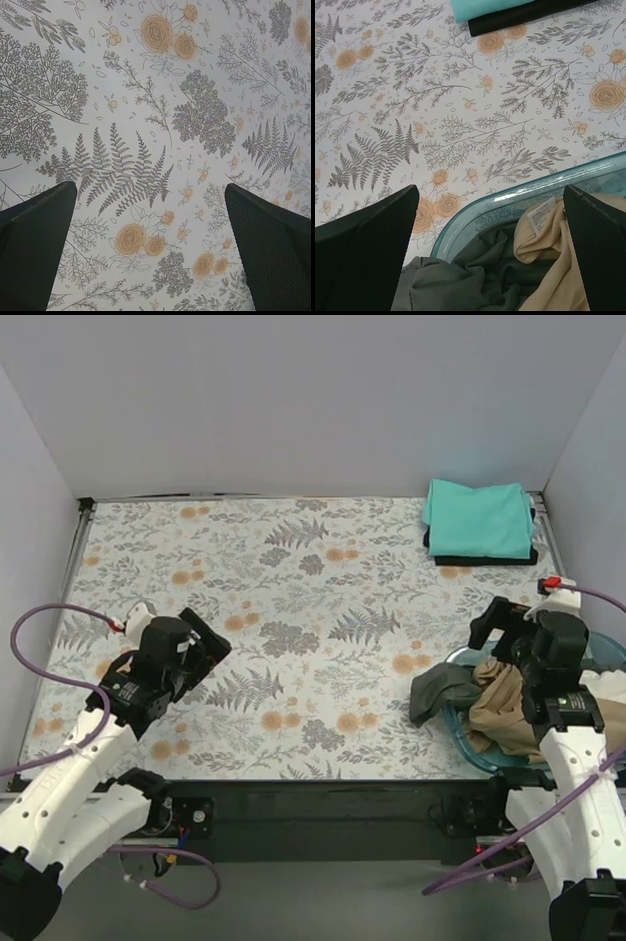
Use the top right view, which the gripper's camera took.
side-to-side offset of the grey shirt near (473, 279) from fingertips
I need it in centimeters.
1.4 cm to the left.
